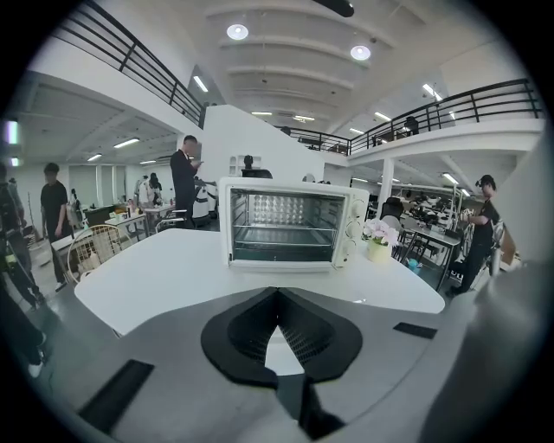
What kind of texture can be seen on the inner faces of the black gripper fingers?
The inner faces have a ribbed texture of fine parallel ridges.
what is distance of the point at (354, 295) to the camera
0.310 meters
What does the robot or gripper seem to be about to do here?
It seems to be facing a white tabletop appliance, perhaps getting ready to open or use it.
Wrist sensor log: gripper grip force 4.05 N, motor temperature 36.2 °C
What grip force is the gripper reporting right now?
4.05 N
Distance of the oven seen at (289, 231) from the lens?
0.569 meters
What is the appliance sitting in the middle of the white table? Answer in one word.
Oven
